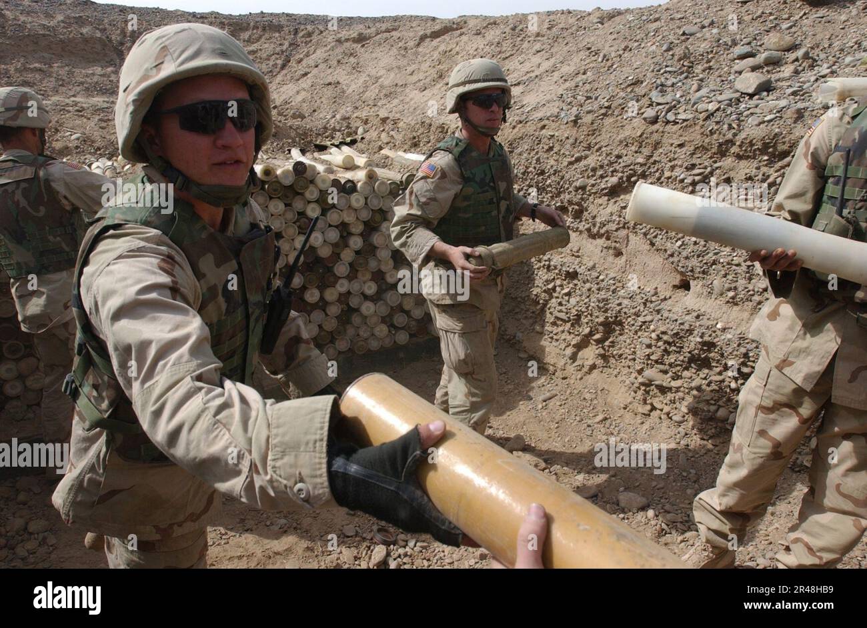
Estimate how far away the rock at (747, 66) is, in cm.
538.3
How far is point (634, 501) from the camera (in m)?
4.15
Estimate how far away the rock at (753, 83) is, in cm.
505.5
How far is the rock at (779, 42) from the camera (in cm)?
545.3
